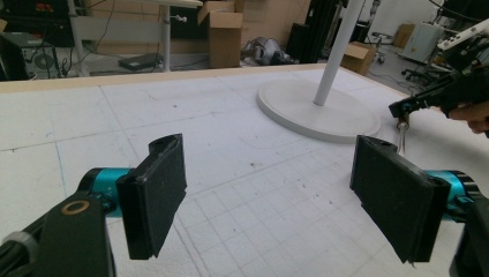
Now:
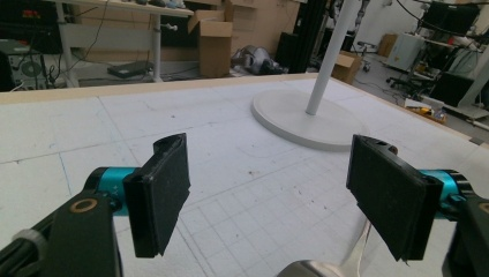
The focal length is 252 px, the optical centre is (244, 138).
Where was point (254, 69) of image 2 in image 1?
[264, 61]
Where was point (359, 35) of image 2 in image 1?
[374, 25]
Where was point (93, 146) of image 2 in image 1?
[91, 135]
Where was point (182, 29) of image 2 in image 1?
[192, 20]
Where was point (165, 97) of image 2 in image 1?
[168, 87]
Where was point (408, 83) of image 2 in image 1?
[425, 75]
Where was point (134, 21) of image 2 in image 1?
[144, 13]
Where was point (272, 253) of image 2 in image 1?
[271, 249]
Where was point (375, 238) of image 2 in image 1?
[382, 237]
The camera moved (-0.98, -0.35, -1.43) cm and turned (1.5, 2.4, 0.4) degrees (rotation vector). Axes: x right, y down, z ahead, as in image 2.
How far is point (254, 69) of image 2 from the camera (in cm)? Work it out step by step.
In image 1: (264, 61)
Lens distortion: small
Without the rotation = (264, 61) rotated by (-1.5, -2.4, -0.4) degrees = (253, 68)
Shift in x = 253 - 254 = -1 px, too small to triangulate
Estimated depth: about 270.5 cm
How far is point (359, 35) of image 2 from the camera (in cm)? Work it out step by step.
In image 1: (374, 25)
Lens distortion: small
Without the rotation = (374, 25) rotated by (-1.5, -2.4, -0.4) degrees = (359, 34)
Shift in y = 34 - 35 = -1 px, too small to triangulate
Estimated depth: about 462.8 cm
